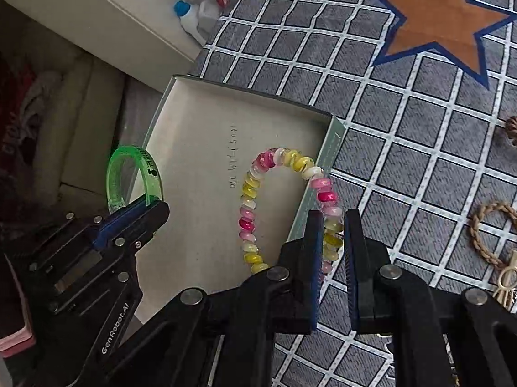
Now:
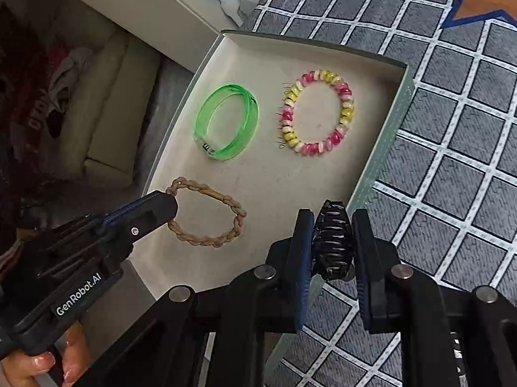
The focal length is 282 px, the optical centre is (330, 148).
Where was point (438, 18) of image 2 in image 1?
[370, 55]
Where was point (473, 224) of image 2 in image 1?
[401, 250]
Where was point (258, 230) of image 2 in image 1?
[220, 259]
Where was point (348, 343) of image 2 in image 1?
[305, 351]
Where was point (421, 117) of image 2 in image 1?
[351, 156]
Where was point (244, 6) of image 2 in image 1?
[203, 22]
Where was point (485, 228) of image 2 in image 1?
[412, 254]
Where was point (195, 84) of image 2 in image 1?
[155, 124]
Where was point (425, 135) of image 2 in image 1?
[355, 173]
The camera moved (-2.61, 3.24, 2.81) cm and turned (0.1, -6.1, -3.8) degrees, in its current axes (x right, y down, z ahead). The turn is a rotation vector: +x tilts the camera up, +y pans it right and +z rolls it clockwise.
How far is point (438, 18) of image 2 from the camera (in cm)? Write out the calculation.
Match in image 1: (370, 55)
Lens distortion: too large to triangulate
Depth by eye: about 21.8 cm
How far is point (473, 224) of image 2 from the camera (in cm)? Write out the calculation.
Match in image 1: (401, 250)
Lens distortion: too large to triangulate
Depth by eye: about 16.9 cm
